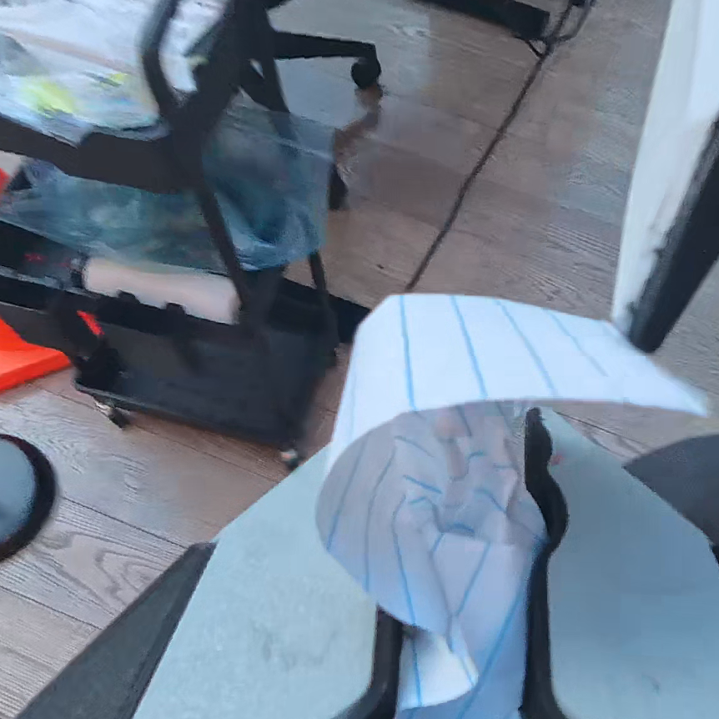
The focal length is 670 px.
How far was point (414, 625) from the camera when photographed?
7.7 centimetres

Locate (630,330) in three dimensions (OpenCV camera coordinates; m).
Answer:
(0.031, -0.003, 0.075)

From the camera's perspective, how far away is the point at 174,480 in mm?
1211

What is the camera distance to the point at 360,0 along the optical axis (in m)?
1.94

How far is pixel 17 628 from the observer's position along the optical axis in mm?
1089

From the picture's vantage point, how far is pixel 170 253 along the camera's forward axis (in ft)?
2.98

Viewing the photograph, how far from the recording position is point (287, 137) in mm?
836

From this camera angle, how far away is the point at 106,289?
919 millimetres

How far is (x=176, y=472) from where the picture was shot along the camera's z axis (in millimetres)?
1220

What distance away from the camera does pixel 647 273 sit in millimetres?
74
